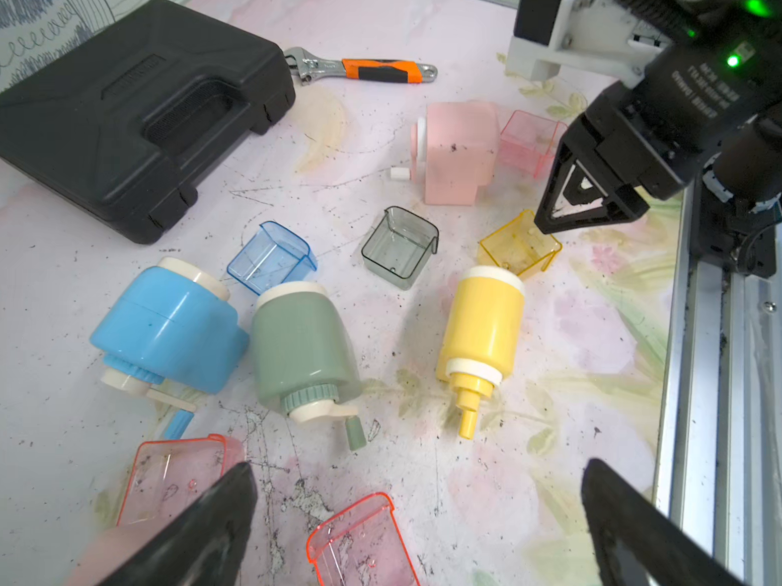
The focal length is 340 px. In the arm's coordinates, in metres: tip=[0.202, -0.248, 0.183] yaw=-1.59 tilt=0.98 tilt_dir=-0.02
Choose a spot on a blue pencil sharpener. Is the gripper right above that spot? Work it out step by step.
Blue pencil sharpener: pixel (169, 331)
Spot straight below the gripper: (420, 486)
Gap right in the picture ≈ -0.155 m
Gap up in the picture ≈ 0.078 m
Picture right, in the arm's axes = (cos(yaw), sin(yaw)) = (cos(-1.59), sin(-1.59)) = (-0.019, -1.000)
Picture up, in the arm's axes = (-sin(yaw), cos(yaw)) = (1.000, -0.019)
Move = gap right * picture right + gap up * picture up = -0.155 * (-0.019, -1.000) + 0.078 * (1.000, -0.019) = (0.081, 0.154) m
Target = tip + move = (0.202, -0.248) + (0.081, 0.154) = (0.283, -0.094) m
Length of the move = sqrt(0.081^2 + 0.154^2) = 0.174 m
Lined up (within 0.02 m)? 0.174 >= 0.02, so no
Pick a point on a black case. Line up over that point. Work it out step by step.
Black case: pixel (125, 117)
Spot straight below the gripper: (420, 486)
Gap right in the picture ≈ -0.262 m
Gap up in the picture ≈ 0.270 m
Picture right, in the arm's axes = (cos(yaw), sin(yaw)) = (cos(-1.59), sin(-1.59)) = (-0.019, -1.000)
Picture up, in the arm's axes = (-sin(yaw), cos(yaw)) = (1.000, -0.019)
Move = gap right * picture right + gap up * picture up = -0.262 * (-0.019, -1.000) + 0.270 * (1.000, -0.019) = (0.275, 0.257) m
Target = tip + move = (0.202, -0.248) + (0.275, 0.257) = (0.477, 0.009) m
Length of the move = sqrt(0.275^2 + 0.257^2) = 0.376 m
Lined up before the move (within 0.02 m)? 0.376 >= 0.02, so no
